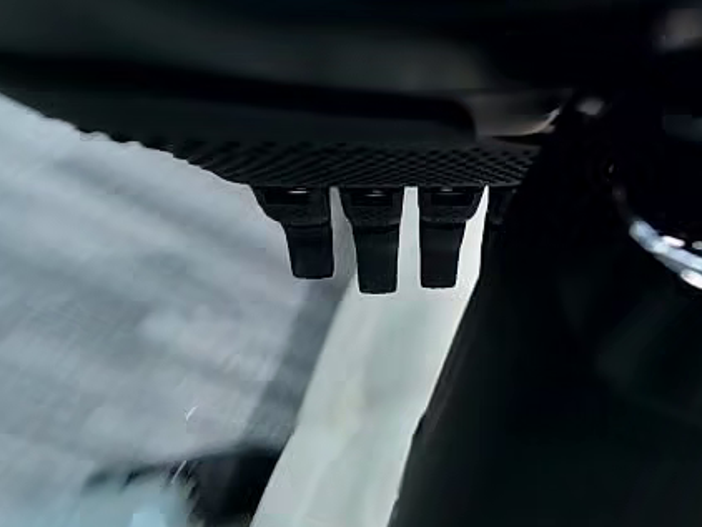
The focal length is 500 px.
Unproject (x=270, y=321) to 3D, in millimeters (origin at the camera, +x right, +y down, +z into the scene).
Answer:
(-110, 81, 736)

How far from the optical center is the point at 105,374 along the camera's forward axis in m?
0.653

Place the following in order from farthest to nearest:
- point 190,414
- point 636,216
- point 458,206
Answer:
point 190,414, point 458,206, point 636,216

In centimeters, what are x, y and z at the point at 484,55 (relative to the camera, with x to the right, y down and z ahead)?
(1.5, -2.3, 5.4)

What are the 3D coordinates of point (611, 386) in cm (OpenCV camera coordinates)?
(3.1, 1.5, 5.7)

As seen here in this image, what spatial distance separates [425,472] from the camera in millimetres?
82

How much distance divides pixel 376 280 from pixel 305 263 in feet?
0.078

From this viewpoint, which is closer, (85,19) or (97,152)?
(85,19)

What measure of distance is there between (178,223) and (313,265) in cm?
60.2

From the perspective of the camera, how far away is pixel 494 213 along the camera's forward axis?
4.59 inches

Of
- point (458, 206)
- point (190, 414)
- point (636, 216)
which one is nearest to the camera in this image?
point (636, 216)

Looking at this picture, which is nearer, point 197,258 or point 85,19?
point 85,19

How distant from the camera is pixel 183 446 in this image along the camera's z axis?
0.663 metres

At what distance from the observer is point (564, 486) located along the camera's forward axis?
0.212ft

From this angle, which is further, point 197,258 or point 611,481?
point 197,258

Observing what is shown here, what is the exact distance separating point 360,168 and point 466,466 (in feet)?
0.162

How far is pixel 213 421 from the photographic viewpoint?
2.240 feet

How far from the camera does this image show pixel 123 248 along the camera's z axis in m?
0.695

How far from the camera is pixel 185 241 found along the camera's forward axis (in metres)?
0.723

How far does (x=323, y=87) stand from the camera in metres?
0.061
